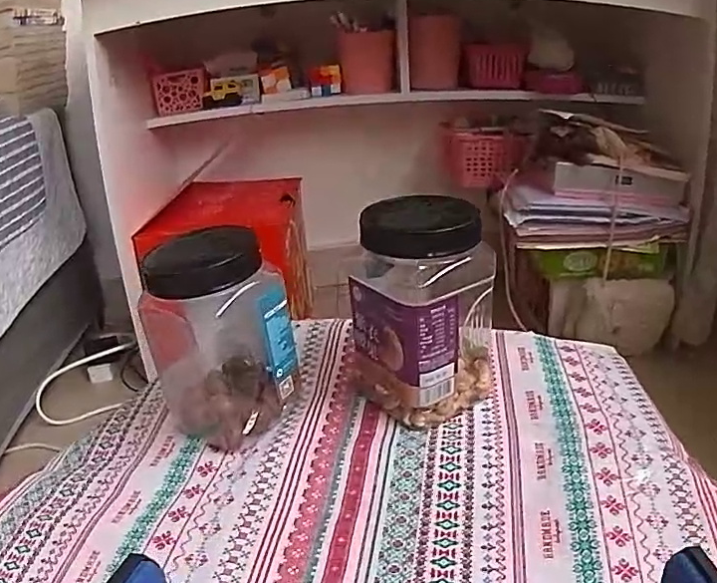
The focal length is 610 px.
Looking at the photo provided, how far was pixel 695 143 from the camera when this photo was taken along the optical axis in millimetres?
942

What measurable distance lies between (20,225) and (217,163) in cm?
46.2

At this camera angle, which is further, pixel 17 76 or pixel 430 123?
pixel 430 123

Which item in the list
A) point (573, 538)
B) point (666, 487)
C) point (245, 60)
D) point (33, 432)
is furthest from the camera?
point (245, 60)

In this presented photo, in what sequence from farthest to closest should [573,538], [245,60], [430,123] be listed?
[430,123]
[245,60]
[573,538]

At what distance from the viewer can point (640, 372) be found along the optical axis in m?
1.00

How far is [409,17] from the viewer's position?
1.07 m

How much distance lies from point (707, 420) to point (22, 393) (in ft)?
3.80

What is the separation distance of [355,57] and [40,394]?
84.7cm

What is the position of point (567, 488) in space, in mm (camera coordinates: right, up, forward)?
(146, -136, 397)

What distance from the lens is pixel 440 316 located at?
1.484 feet

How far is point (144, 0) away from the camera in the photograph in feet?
2.62

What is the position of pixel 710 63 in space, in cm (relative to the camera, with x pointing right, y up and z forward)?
(56.8, 40.6, 85.4)

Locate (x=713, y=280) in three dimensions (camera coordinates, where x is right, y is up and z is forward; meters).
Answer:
(0.631, 0.039, 0.970)

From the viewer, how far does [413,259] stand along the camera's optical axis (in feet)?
1.45

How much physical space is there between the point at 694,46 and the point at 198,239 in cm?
89.7

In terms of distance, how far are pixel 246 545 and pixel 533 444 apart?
0.23m

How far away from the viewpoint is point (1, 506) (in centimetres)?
43.6

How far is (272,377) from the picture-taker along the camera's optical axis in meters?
0.49

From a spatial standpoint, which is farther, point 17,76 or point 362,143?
point 362,143

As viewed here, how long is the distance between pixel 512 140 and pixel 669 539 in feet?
3.02

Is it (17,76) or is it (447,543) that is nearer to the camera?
(447,543)

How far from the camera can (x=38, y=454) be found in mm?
906
